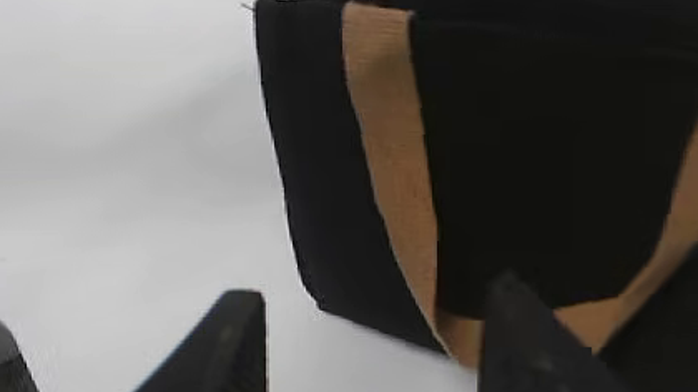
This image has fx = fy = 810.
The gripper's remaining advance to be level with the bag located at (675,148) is 14.6 centimeters.
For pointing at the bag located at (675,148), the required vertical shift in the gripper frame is down.
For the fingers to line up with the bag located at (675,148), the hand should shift 10.1 centimeters right.
